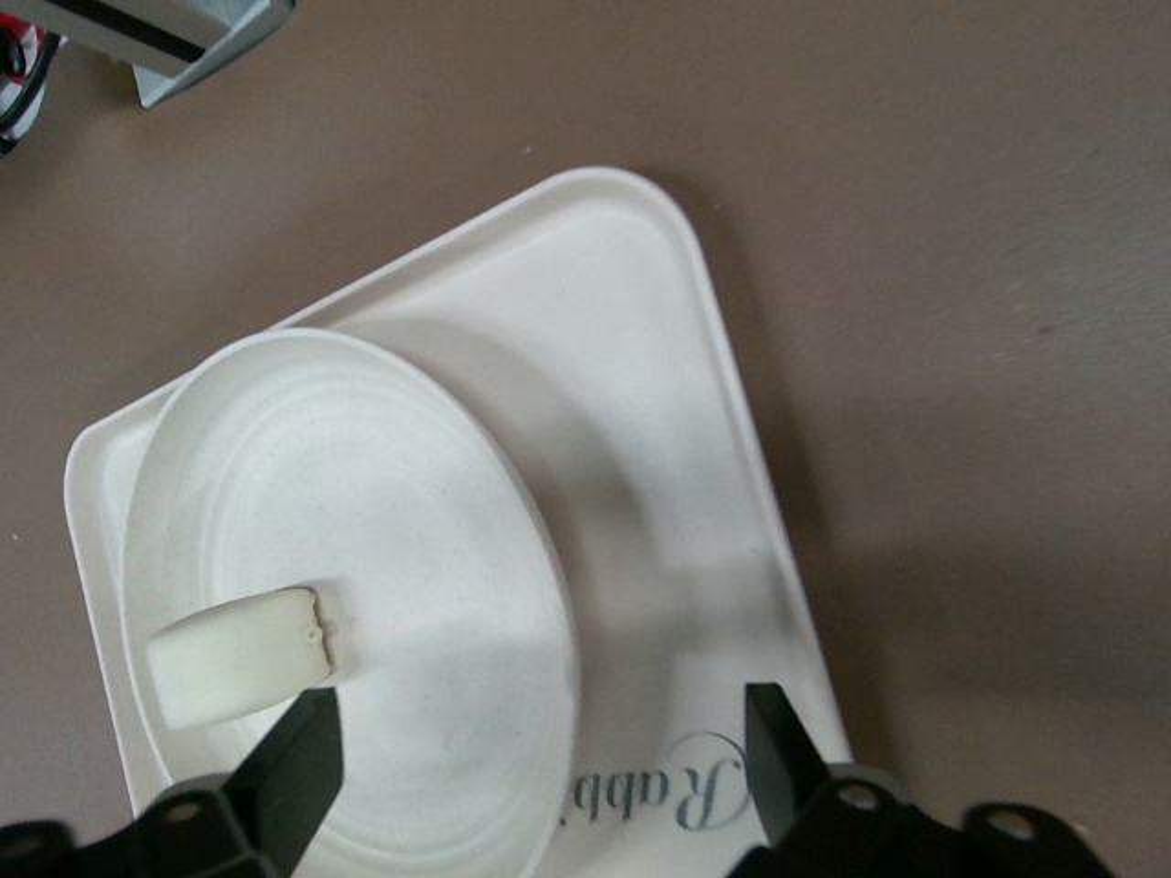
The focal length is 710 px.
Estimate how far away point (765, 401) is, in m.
0.178
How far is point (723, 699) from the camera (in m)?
0.188
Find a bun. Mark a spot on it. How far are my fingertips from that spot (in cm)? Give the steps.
Where the fingertips would meet: pixel (543, 699), depth ≈ 16.4 cm
Bun: pixel (249, 655), depth ≈ 22.1 cm
Forward = object depth - fingertip depth = 22.1 - 16.4 = 5.7 cm
Right of the fingertips ≈ -9.6 cm
Down from the fingertips ≈ 0.7 cm
Total distance = √(forward² + right² + down²) = √(5.7² + (-9.6)² + 0.7²) = 11.2 cm
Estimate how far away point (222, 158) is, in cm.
26.6
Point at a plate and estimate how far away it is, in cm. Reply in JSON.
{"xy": [366, 496], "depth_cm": 22.9}
